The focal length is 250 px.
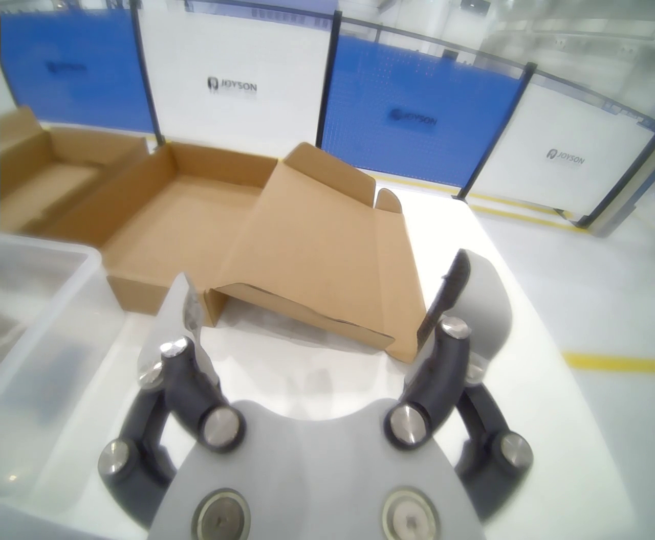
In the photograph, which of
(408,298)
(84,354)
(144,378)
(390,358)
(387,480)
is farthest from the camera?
(408,298)

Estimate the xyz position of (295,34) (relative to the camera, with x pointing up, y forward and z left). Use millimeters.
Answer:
(1675, 1726, 165)

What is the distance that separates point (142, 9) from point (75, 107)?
1158mm

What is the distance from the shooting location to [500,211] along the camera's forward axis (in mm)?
2486

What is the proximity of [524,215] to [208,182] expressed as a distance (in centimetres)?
319.9

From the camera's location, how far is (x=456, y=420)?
0.25 m

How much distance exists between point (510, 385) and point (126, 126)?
320.4 cm

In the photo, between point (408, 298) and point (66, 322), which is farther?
point (408, 298)

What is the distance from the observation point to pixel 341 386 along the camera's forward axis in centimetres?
25.9

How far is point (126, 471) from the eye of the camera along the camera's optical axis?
5.8 cm

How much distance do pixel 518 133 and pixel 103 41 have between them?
3.61m

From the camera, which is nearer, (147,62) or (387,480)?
(387,480)

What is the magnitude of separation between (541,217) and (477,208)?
84.9cm

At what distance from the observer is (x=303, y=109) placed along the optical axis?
6.818ft

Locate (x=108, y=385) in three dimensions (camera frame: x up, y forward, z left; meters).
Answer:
(-0.120, 0.229, 0.203)

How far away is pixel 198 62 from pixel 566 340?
332.6cm

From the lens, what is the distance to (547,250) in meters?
2.12

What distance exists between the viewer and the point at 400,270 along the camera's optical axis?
0.39 metres

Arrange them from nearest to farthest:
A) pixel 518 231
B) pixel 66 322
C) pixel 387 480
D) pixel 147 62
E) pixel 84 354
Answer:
pixel 387 480 → pixel 66 322 → pixel 84 354 → pixel 147 62 → pixel 518 231

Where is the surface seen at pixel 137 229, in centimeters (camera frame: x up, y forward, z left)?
(5.0, 37.8, 28.1)

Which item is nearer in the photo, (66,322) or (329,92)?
(66,322)

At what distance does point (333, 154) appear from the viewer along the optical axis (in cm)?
231.8

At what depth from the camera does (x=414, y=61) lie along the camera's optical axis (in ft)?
5.84
